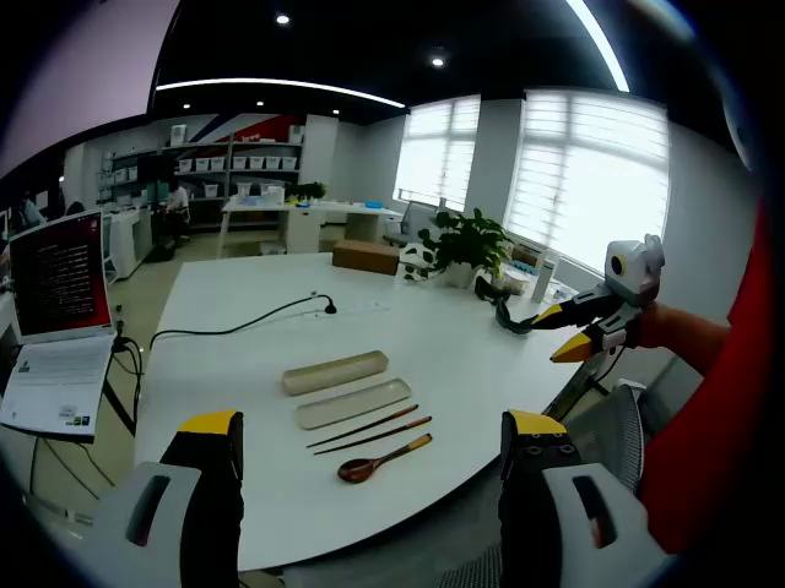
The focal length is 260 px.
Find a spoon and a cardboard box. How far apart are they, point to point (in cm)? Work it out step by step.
Spoon: pixel (356, 471), depth ≈ 33.5 cm
Cardboard box: pixel (361, 256), depth ≈ 114.7 cm
Offset in the image plane ≈ 45.4 cm
Depth offset = 114.7 − 33.5 = 81.2 cm
Straight-line distance = √(offset in the image plane² + depth offset²) = √(45.4² + 81.2²) = 93.0 cm
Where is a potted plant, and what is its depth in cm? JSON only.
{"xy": [470, 245], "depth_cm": 108.0}
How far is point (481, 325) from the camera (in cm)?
83.8
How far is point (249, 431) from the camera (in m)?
0.38
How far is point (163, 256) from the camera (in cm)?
302.3
